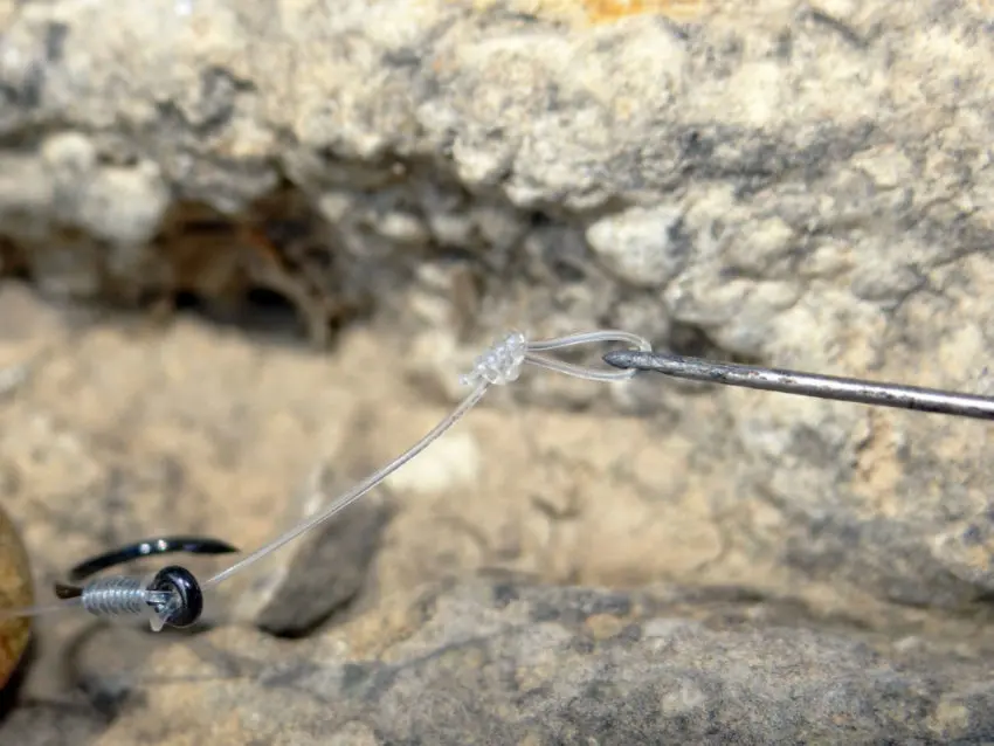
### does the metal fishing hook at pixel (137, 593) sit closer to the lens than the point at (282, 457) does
Yes.

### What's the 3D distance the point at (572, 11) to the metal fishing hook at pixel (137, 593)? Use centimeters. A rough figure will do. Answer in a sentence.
The Euclidean distance from the point at (572, 11) to the metal fishing hook at pixel (137, 593) measures 4 centimeters.

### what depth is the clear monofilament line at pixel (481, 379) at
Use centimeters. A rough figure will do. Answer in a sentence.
Looking through the camera, the clear monofilament line at pixel (481, 379) is about 10 centimeters away.

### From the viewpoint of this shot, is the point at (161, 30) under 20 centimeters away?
Yes.

